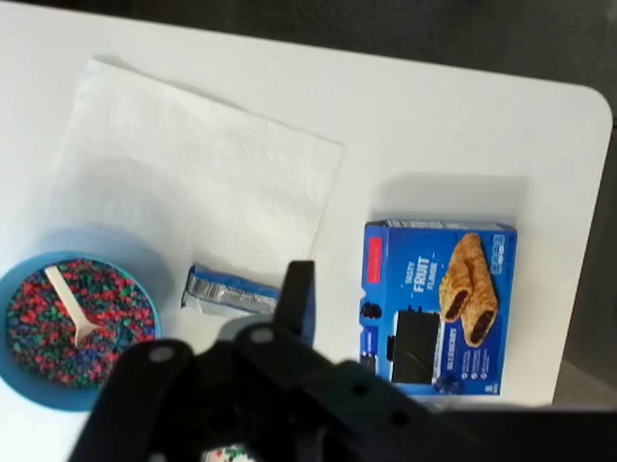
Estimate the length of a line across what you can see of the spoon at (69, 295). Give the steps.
Actual span ≈ 8.1 cm
Opposite edges: (58, 267), (86, 336)
Span in pixels = sqrt((86 - 58)^2 + (336 - 267)^2) = 74 px
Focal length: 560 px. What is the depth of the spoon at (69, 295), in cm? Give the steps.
Distance from the camera = focal length * actual span / span in pixels = 560 * 8.1 / 74 = 61.3 cm
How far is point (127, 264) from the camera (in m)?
0.622
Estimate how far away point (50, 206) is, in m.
0.602
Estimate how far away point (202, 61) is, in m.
0.583
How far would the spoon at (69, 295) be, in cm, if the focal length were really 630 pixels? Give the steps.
Distance from the camera = focal length * actual span / span in pixels = 630 * 8.1 / 74 = 69.0 cm
